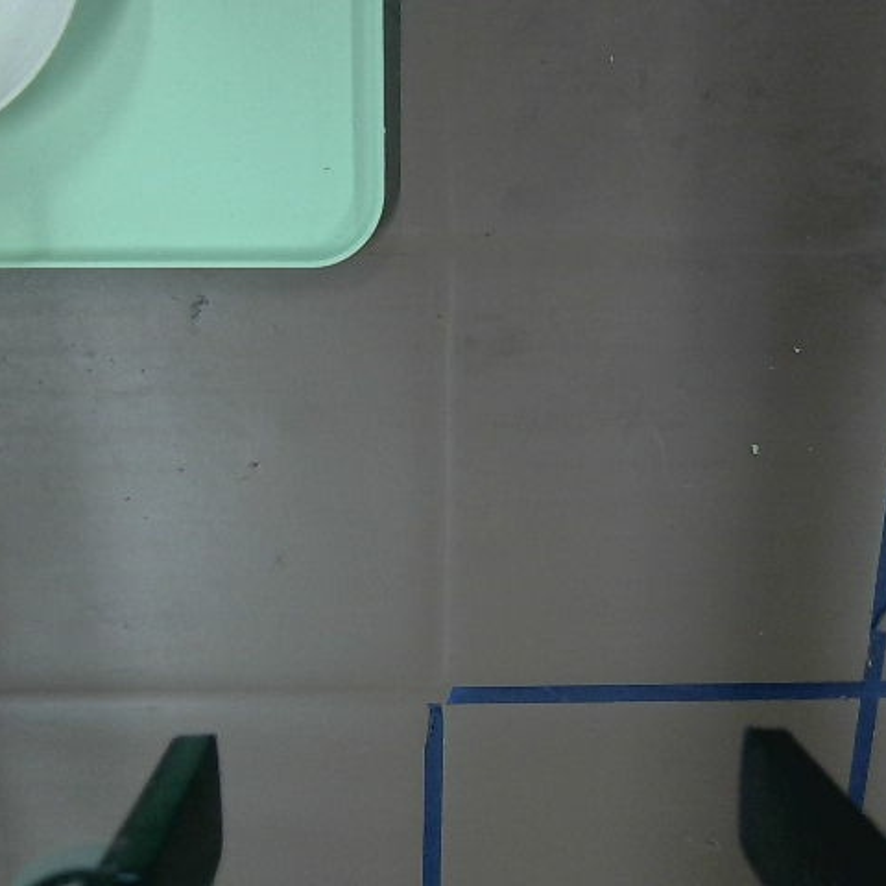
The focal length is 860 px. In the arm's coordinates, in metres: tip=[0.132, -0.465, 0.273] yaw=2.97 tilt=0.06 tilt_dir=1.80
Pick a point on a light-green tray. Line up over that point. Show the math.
Light-green tray: pixel (192, 133)
Spot straight below the gripper: (427, 477)
Offset right in the picture ≈ -0.103 m
Offset up in the picture ≈ 0.164 m
Picture right, in the arm's axes = (cos(yaw), sin(yaw)) = (cos(2.97), sin(2.97)) = (-0.985, 0.171)
Picture up, in the arm's axes = (-sin(yaw), cos(yaw)) = (-0.171, -0.985)
Move = offset right * picture right + offset up * picture up = -0.103 * (-0.985, 0.171) + 0.164 * (-0.171, -0.985) = (0.073, -0.179) m
Target = tip + move = (0.132, -0.465) + (0.073, -0.179) = (0.205, -0.644) m
Distance to move = sqrt(0.073^2 + (-0.179)^2) = 0.193 m
Lined up before moving (within 0.02 m)? 0.193 >= 0.02, so no
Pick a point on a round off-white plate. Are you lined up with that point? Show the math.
Round off-white plate: pixel (4, 37)
Spot straight below the gripper: (427, 477)
Offset right in the picture ≈ -0.183 m
Offset up in the picture ≈ 0.205 m
Picture right, in the arm's axes = (cos(yaw), sin(yaw)) = (cos(2.97), sin(2.97)) = (-0.985, 0.171)
Picture up, in the arm's axes = (-sin(yaw), cos(yaw)) = (-0.171, -0.985)
Move = offset right * picture right + offset up * picture up = -0.183 * (-0.985, 0.171) + 0.205 * (-0.171, -0.985) = (0.145, -0.233) m
Target = tip + move = (0.132, -0.465) + (0.145, -0.233) = (0.277, -0.698) m
Distance to move = sqrt(0.145^2 + (-0.233)^2) = 0.274 m
Lined up (within 0.02 m)? 0.274 >= 0.02, so no
